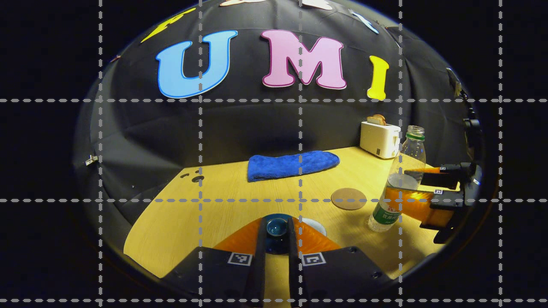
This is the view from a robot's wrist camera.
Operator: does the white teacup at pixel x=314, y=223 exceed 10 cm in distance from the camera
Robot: yep
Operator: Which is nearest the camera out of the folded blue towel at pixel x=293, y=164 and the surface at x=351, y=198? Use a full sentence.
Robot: Of the folded blue towel at pixel x=293, y=164 and the surface at x=351, y=198, the lower depth value goes to the surface at x=351, y=198.
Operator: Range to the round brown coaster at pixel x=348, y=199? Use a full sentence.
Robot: The distance between the lens and the round brown coaster at pixel x=348, y=199 is 29.4 cm.
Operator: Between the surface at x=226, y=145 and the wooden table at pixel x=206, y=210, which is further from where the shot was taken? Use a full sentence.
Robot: Given the wooden table at pixel x=206, y=210 and the surface at x=226, y=145, the farther one from the lens is the surface at x=226, y=145.
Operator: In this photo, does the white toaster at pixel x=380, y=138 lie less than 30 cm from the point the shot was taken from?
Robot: nope
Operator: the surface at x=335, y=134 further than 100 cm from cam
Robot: nope
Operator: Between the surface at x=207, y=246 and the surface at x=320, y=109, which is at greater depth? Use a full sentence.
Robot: Measured from the camera, the farther of the surface at x=207, y=246 and the surface at x=320, y=109 is the surface at x=320, y=109.
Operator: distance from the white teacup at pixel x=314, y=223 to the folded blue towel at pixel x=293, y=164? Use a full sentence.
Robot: The vector from the white teacup at pixel x=314, y=223 to the folded blue towel at pixel x=293, y=164 has a length of 31.6 cm.
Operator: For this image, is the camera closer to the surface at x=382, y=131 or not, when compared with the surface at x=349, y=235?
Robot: nope
